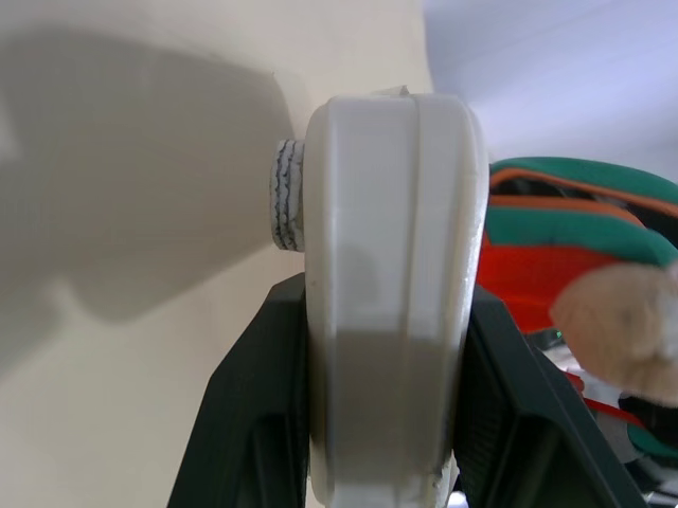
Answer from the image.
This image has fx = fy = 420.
Measured in 3D, the distance from point (428, 126) to point (426, 453) is 2 inches.
Point (426, 453) has a depth from the camera of 3 inches.
In this image, the depth of point (329, 376) is roughly 3 inches.
